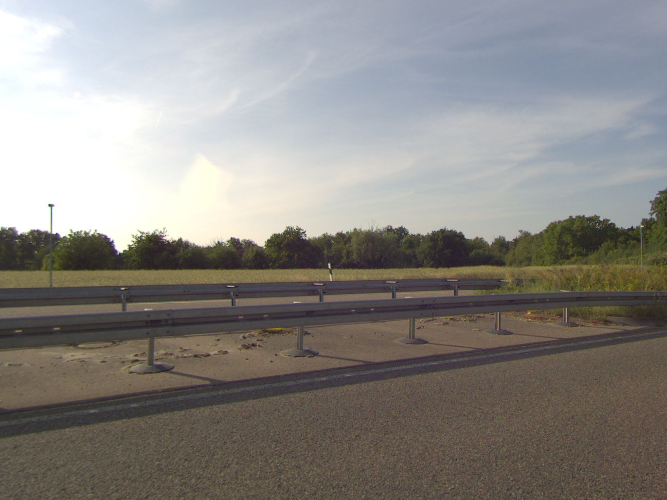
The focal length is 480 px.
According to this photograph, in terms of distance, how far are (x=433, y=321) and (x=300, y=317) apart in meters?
3.76

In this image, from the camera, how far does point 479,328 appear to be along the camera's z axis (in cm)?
866

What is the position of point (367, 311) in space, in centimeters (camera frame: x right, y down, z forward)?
(49, 86, 696)

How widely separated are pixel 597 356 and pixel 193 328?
5350mm

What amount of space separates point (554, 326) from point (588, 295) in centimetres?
146

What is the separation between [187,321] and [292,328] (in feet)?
5.16

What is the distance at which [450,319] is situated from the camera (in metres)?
9.55

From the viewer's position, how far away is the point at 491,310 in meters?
8.81

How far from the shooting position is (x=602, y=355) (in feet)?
21.5

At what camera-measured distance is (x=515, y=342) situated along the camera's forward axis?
745 centimetres

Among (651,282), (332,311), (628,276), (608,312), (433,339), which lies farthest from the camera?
(651,282)

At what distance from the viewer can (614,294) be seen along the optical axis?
10.1 metres

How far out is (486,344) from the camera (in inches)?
283

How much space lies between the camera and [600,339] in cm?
769

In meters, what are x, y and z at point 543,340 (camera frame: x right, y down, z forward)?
(3.35, 1.38, 7.57)

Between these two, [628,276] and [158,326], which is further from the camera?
[628,276]

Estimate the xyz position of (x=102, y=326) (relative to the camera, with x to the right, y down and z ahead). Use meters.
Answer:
(-2.51, 0.80, 5.29)

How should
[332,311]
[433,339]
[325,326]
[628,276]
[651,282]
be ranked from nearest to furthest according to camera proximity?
[332,311], [433,339], [325,326], [628,276], [651,282]

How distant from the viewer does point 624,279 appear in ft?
37.2

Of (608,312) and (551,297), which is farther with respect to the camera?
(608,312)

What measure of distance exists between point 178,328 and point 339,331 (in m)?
3.21

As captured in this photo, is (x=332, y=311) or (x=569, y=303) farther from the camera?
(x=569, y=303)

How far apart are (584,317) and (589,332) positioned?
1.80 metres
